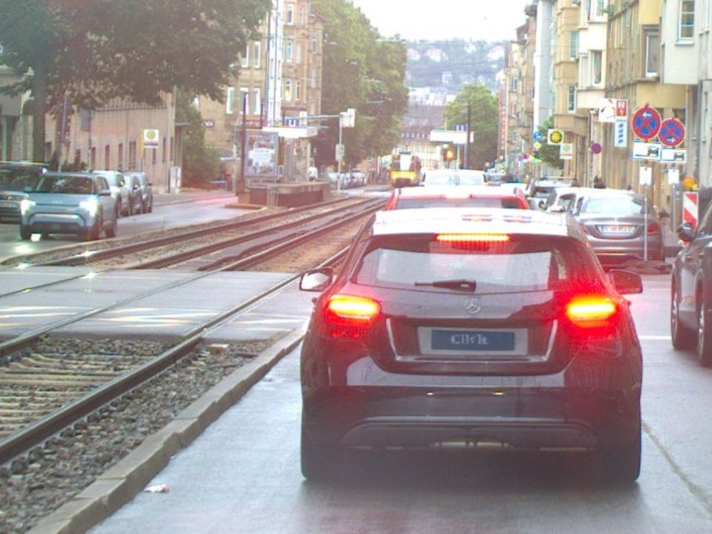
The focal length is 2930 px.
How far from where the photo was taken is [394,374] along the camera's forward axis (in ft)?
47.7

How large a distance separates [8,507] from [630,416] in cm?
311

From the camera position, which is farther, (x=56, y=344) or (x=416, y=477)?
(x=56, y=344)

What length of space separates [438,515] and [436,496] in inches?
20.5

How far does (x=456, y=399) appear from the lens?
14.5m

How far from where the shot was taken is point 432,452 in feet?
47.8

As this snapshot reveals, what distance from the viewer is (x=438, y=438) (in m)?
14.5

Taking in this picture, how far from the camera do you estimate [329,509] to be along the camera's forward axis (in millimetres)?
14236

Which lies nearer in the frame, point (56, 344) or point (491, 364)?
point (491, 364)

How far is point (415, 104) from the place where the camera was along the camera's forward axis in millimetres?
14611

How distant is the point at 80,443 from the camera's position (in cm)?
1709

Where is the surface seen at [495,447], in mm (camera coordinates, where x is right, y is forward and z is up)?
(696, 14669, -897)

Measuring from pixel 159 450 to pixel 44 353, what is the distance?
10.6 metres

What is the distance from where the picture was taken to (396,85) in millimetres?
14631

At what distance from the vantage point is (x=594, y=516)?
14.3 metres

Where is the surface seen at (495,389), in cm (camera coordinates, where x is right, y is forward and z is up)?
(69, 1449, -60)

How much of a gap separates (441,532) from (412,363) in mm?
1910

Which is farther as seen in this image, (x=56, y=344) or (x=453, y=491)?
(x=56, y=344)

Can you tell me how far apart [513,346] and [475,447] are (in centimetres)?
55

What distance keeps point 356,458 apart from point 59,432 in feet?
10.2

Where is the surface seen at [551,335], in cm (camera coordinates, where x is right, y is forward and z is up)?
(97, 1451, -34)
